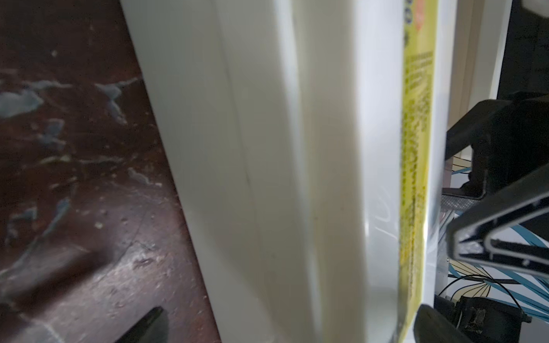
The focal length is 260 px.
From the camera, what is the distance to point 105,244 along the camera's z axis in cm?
11.3

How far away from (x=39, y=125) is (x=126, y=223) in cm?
4.6

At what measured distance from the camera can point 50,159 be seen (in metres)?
0.10

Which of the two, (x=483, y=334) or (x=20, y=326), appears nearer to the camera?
(x=20, y=326)

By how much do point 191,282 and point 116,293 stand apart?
0.04 metres

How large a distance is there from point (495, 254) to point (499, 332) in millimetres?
332

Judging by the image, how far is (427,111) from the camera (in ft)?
0.25

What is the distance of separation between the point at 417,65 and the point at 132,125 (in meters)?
0.11

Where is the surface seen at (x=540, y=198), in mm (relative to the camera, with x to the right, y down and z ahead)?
(101, 10, 93)

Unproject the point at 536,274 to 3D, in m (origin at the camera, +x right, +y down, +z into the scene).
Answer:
(0.107, 0.039, 0.099)

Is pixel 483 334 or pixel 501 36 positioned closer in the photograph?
pixel 501 36

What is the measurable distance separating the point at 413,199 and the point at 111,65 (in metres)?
0.12

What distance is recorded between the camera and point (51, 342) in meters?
0.10

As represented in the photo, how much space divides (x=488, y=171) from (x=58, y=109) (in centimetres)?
20.9

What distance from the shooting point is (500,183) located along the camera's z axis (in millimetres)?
149

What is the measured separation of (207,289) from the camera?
5.83 inches

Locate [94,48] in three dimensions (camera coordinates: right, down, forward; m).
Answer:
(-0.066, -0.042, 0.100)

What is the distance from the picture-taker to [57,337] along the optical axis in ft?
0.35

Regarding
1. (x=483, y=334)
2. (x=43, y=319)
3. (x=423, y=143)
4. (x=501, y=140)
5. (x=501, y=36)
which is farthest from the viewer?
(x=483, y=334)

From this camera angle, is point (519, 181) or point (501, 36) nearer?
point (519, 181)

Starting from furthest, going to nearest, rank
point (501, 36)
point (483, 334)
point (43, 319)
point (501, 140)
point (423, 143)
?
point (483, 334), point (501, 36), point (501, 140), point (43, 319), point (423, 143)

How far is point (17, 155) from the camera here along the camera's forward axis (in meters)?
0.09

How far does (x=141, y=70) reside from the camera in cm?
11.1
